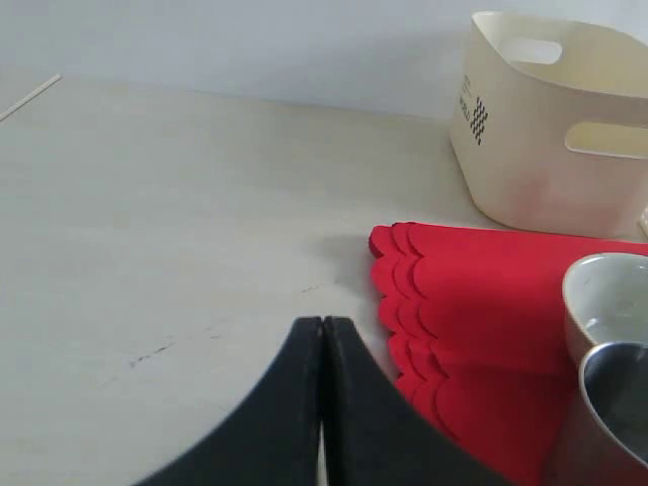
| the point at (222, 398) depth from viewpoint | 11.7 inches |
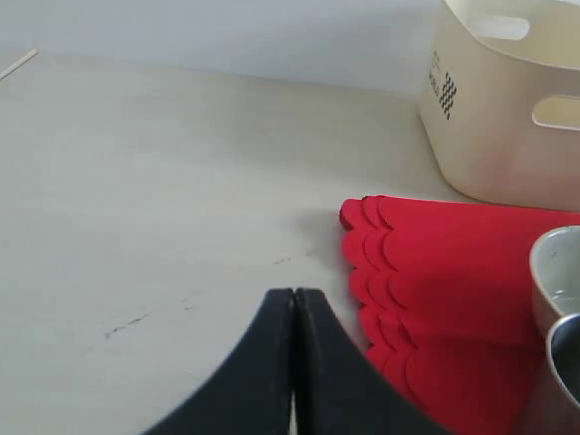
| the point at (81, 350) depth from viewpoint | 12.1 inches |
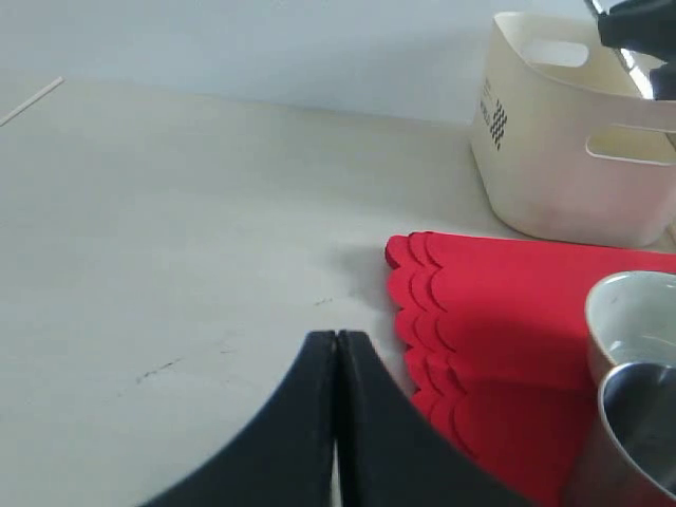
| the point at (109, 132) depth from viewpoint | 22.1 inches |
